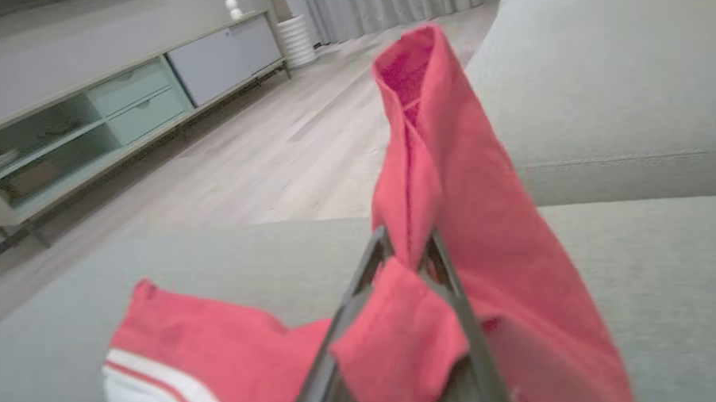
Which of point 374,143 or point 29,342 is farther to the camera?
point 374,143

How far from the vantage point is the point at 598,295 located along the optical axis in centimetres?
20.4

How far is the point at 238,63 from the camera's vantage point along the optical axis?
2570mm

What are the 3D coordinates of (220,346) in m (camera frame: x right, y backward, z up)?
(-0.077, -0.229, -0.083)

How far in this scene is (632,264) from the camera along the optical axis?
21.6 centimetres

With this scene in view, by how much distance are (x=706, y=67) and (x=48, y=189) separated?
2196mm

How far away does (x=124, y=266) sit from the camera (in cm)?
46.9

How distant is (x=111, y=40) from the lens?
2.238m

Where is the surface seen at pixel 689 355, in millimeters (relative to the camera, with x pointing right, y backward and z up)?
(150, -158, -70)

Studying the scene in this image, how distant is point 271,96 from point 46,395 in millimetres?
2552

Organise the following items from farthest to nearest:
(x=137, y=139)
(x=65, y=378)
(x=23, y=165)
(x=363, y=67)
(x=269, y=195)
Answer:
1. (x=363, y=67)
2. (x=137, y=139)
3. (x=23, y=165)
4. (x=269, y=195)
5. (x=65, y=378)

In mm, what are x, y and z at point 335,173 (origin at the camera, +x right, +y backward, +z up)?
(-76, -1371, 96)

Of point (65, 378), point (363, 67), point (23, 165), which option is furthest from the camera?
point (363, 67)

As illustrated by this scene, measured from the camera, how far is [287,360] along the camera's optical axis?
20.1 centimetres

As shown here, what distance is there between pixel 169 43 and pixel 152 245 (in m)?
2.462

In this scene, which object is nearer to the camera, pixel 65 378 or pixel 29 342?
pixel 65 378

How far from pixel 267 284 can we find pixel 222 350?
10.3cm

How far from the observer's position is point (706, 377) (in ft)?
0.485

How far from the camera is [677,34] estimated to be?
0.491 meters

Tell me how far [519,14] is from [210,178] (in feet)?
4.487

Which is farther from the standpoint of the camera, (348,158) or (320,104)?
(320,104)

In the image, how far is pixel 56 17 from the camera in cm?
201.4

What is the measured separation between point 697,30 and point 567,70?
0.192m
